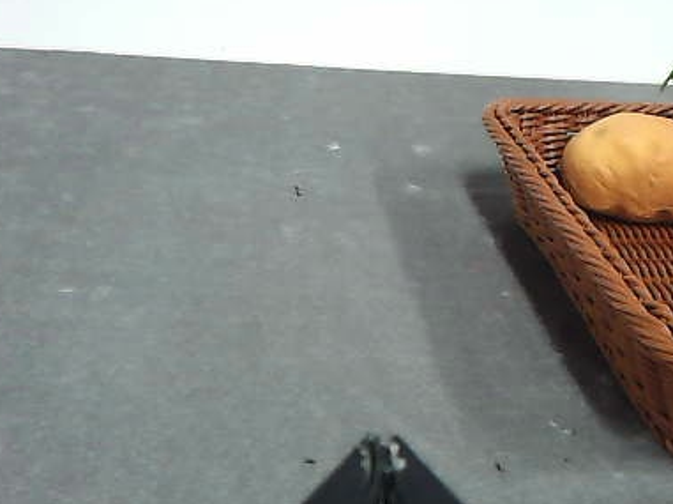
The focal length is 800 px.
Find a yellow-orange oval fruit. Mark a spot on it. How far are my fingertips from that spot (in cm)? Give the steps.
Where the fingertips would meet: at (381, 463), depth ≈ 13.3 cm
Yellow-orange oval fruit: at (635, 167), depth ≈ 44.9 cm
Forward = object depth - fingertip depth = 44.9 - 13.3 = 31.6 cm
Right of the fingertips ≈ 14.1 cm
Down from the fingertips ≈ -10.2 cm
Straight-line distance = √(forward² + right² + down²) = √(31.6² + 14.1² + (-10.2)²) = 36.1 cm
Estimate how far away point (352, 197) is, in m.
0.500
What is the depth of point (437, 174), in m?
0.545
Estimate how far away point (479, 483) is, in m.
0.296
